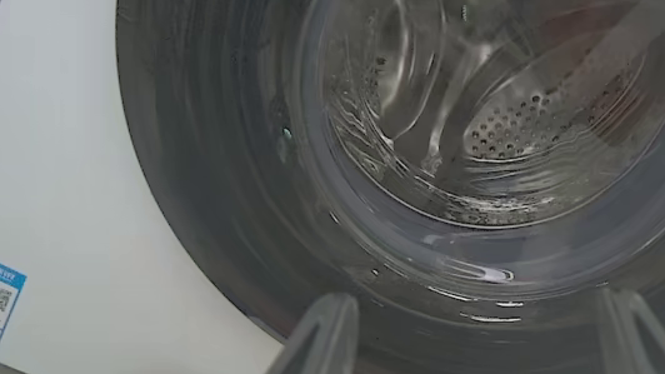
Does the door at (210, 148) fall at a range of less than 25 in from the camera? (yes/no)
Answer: Yes
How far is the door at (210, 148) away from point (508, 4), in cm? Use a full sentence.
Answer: Measured in 3D, the distance from the door at (210, 148) to point (508, 4) is 22.3 cm.
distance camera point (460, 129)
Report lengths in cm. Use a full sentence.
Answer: The camera sees point (460, 129) at a depth of 48.5 cm.
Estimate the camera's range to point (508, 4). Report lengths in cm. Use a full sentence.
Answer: Looking through the camera, point (508, 4) is about 42.7 cm away.
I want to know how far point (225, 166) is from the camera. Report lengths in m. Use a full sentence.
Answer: From the viewpoint of this photo, point (225, 166) is 0.454 m away.
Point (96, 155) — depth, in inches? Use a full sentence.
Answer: The estimated depth of point (96, 155) from the camera is 19.5 in.
